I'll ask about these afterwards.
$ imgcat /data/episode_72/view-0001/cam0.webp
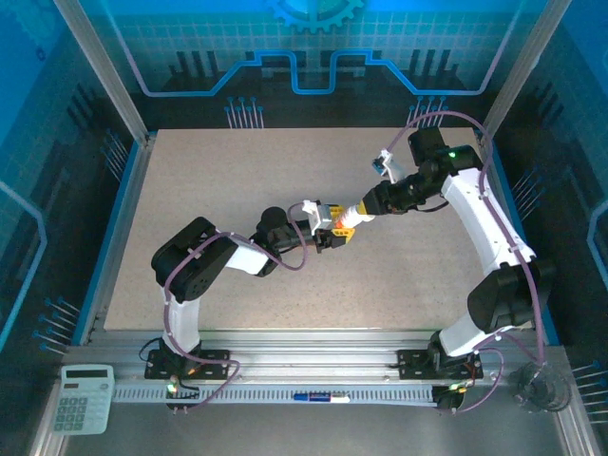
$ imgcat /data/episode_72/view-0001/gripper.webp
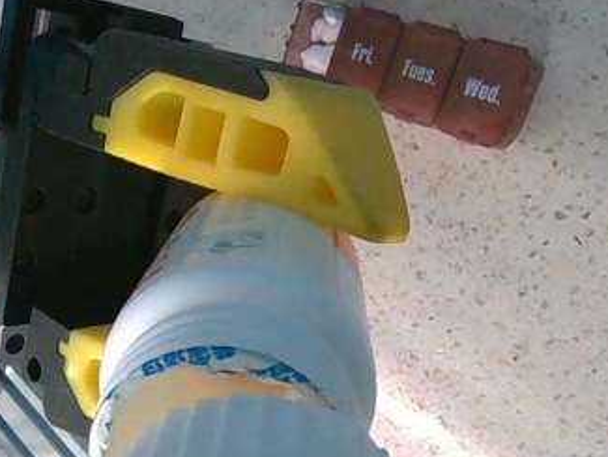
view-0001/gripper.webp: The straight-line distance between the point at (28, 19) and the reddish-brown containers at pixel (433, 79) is 180 millimetres.
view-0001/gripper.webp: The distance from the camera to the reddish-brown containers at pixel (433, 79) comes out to 305 millimetres.
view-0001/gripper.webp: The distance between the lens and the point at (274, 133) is 145 millimetres.
